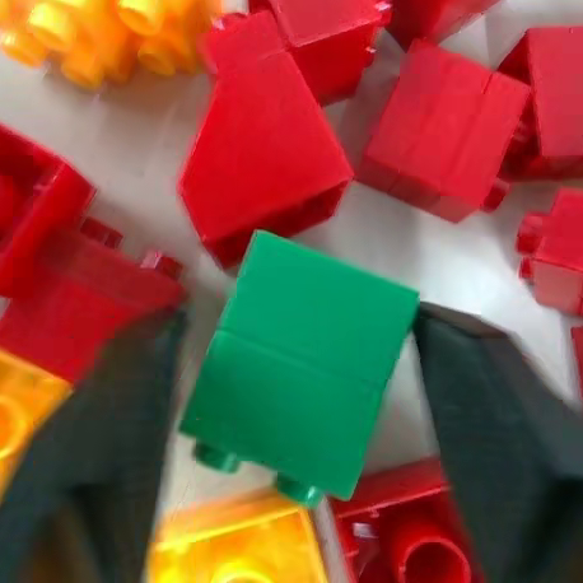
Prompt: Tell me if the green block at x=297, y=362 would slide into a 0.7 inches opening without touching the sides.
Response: No

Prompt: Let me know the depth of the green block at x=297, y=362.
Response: Roughly 4 inches

